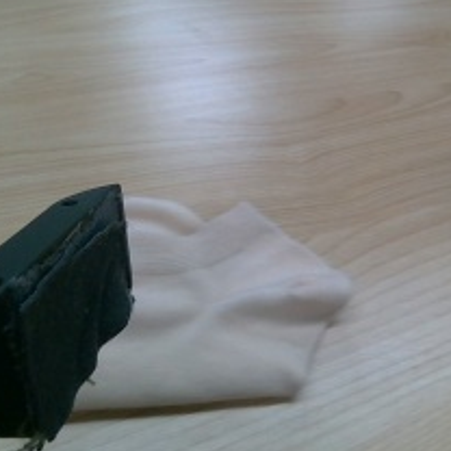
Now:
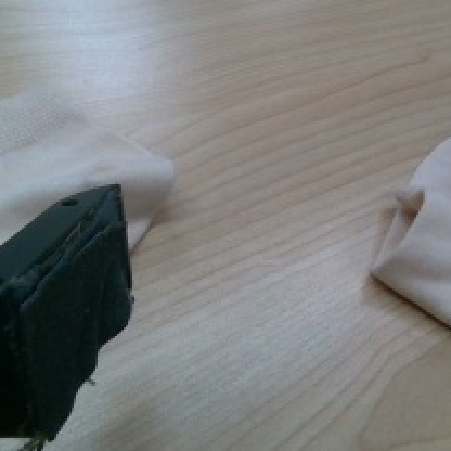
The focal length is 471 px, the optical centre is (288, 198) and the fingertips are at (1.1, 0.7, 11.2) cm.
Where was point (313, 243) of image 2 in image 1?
out of view
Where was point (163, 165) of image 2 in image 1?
[343, 282]
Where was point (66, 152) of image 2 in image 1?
[263, 259]
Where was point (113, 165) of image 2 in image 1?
[307, 280]
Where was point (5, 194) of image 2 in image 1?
[229, 294]
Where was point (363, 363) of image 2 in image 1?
out of view
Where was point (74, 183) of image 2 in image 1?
[279, 291]
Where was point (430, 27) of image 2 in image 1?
out of view
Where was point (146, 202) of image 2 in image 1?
[328, 311]
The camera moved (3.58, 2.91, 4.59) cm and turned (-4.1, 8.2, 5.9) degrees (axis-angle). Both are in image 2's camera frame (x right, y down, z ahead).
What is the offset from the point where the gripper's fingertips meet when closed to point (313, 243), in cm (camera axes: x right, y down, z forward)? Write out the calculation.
Match in image 1: out of view, so can't triangulate
Depth: about 15.7 cm
Right of the camera = (x - centre x) * depth / focal length = (313 - 288) * 15.7 / 471 = 0.8 cm
Down from the camera = (y - centre y) * depth / focal length = (243 - 198) * 15.7 / 471 = 1.5 cm
From the fingertips = (right, down, depth) - fingertips = (0.8, 1.5, 15.7) - (1.1, 0.7, 11.2) = (-0.3, 0.8, 4.5) cm
Is that point where the fingertips would close? no
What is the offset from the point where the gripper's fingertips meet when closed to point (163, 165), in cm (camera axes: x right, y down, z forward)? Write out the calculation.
Match in image 1: (343, 282)
Lens distortion: small
Without the rotation = (343, 282) rotated by (4.1, -8.2, -5.9) degrees = (282, 245)
Parallax in x = 282 - 163 = 119 px
Pixels from centre = 282 - 288 = -6 px
Depth = (focal length * move right - pixels from centre * move ahead) / parallax = (471 * 3.58 - (-6) * 4.59) / 119 = (1686.18 - (-27.54)) / 119 = 1713.72 / 119 = 14.4 cm
Right of the camera = (x - centre x) * depth / focal length = (163 - 288) * 14.4 / 471 = -3.8 cm
Down from the camera = (y - centre y) * depth / focal length = (165 - 198) * 14.4 / 471 = -1.0 cm
From the fingertips = (right, down, depth) - fingertips = (-3.8, -1.0, 14.4) - (1.1, 0.7, 11.2) = (-4.9, -1.7, 3.2) cm
Is that point where the fingertips would close? no
